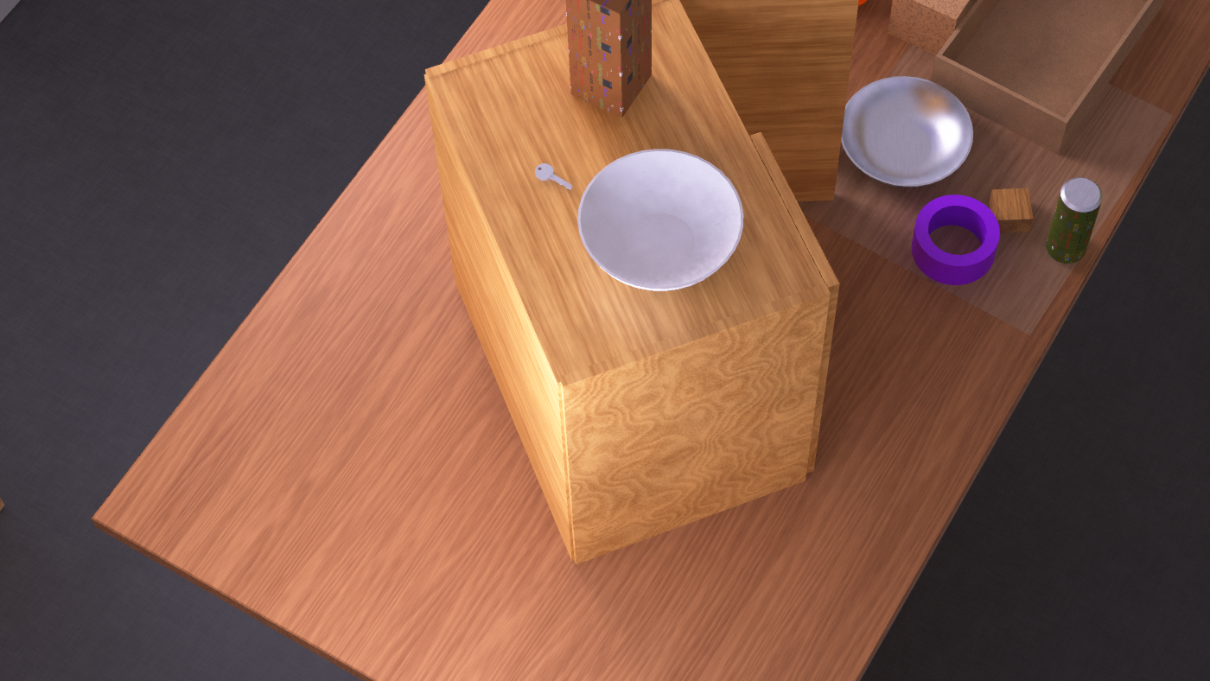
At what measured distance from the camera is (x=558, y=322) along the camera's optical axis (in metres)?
2.40

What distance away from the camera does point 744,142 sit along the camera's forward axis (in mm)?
2510

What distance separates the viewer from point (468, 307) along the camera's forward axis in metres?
2.92

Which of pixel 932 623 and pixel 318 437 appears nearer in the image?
pixel 318 437

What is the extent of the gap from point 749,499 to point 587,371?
498mm

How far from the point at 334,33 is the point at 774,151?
1.51 metres

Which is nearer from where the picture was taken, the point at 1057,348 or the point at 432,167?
the point at 432,167

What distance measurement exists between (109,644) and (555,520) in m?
1.12

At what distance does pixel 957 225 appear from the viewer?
2.99 meters

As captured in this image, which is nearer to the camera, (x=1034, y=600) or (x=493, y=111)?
(x=493, y=111)

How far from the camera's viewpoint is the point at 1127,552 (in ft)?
11.94

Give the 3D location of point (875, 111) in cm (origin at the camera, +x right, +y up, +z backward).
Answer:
(37.0, 31.3, -307.1)

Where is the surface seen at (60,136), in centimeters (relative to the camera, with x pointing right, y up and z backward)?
(-98.8, 37.1, -408.5)

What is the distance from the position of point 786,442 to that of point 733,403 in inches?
6.77

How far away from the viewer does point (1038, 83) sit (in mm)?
3101

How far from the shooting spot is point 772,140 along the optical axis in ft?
9.46

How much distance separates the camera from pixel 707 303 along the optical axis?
240.8 cm
